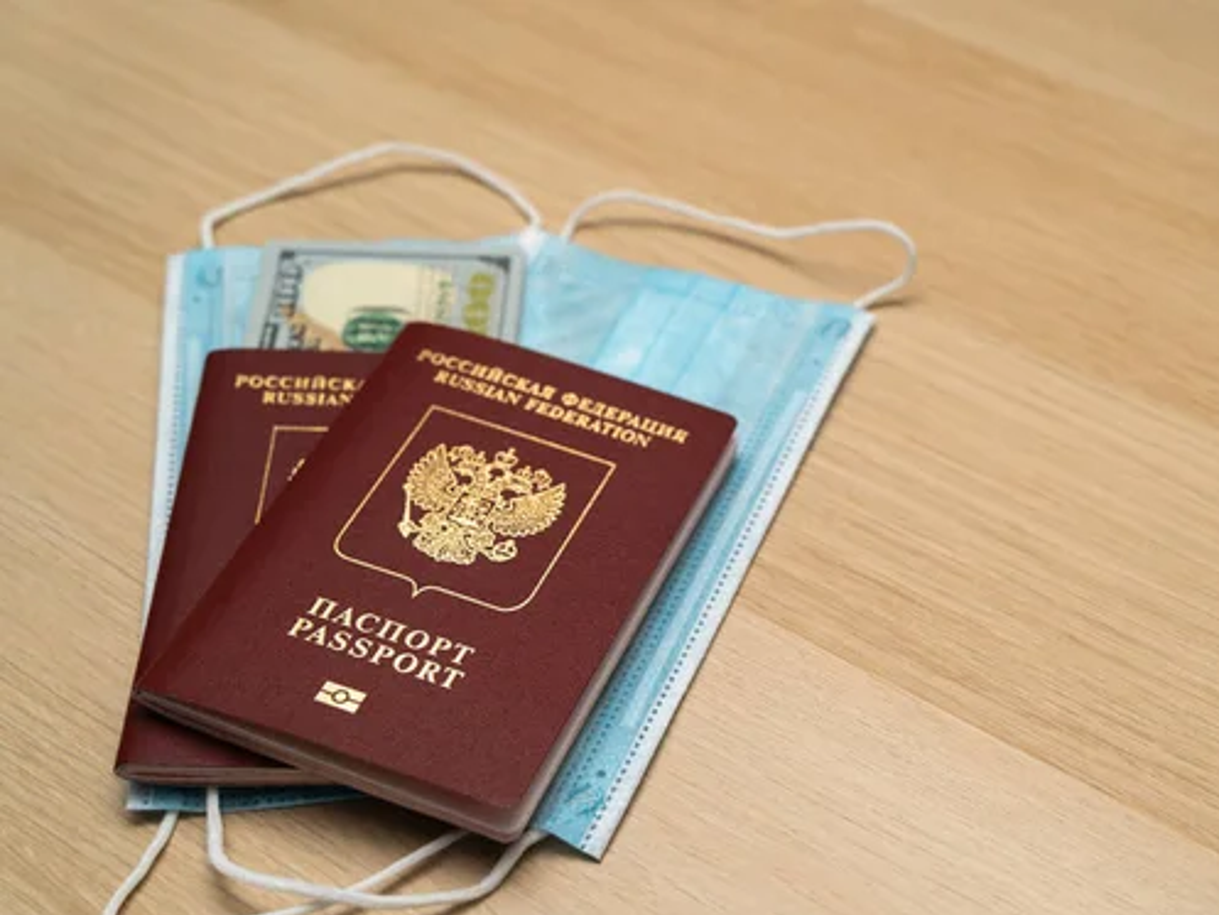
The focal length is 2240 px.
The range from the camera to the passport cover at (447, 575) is 18.2 in.
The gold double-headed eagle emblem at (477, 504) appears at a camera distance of 18.6 in.
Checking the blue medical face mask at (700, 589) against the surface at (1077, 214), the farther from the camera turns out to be the surface at (1077, 214).
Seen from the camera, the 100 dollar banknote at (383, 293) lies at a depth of 20.9 in.
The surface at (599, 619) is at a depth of 18.0 in.
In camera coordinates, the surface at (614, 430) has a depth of 19.2 in.
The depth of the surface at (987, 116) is 22.8 in.
